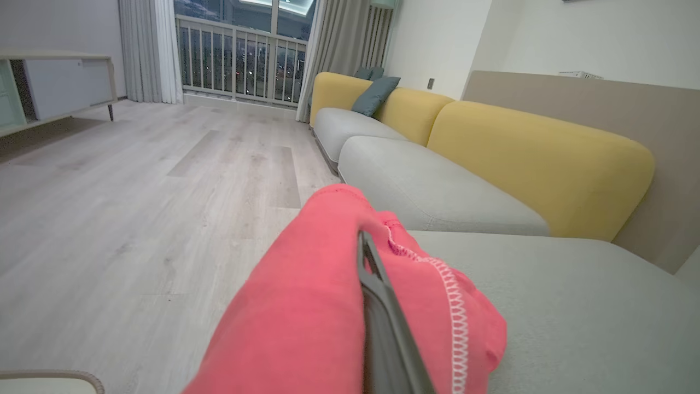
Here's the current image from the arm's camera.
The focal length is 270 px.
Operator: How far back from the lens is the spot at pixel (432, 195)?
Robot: 0.984 m.
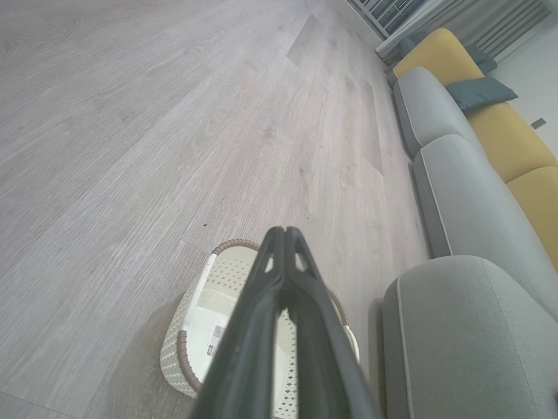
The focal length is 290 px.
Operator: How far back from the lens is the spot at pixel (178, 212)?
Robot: 0.625 m.
